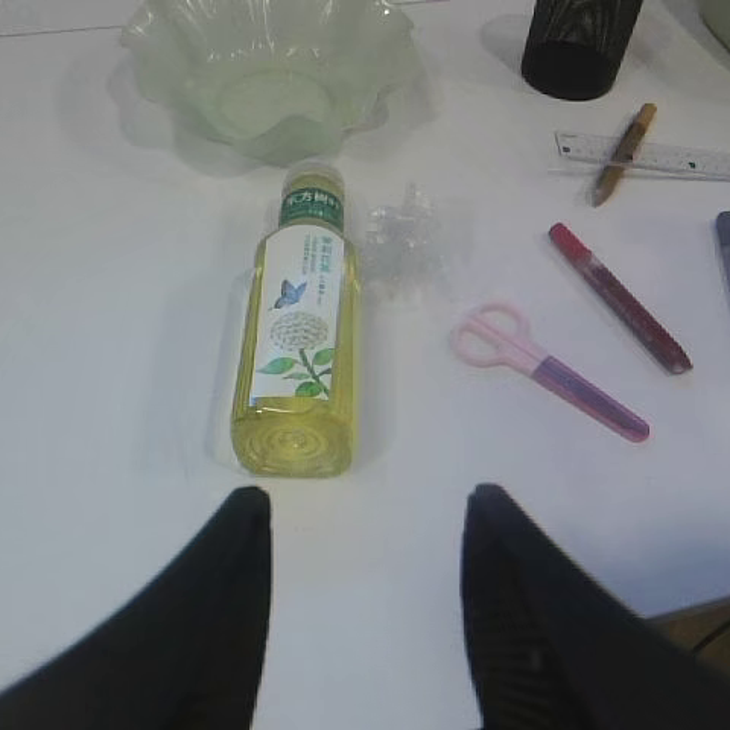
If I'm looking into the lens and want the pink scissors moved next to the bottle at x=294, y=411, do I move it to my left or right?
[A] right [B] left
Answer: [A]
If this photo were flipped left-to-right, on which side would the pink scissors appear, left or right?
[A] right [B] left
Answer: [B]
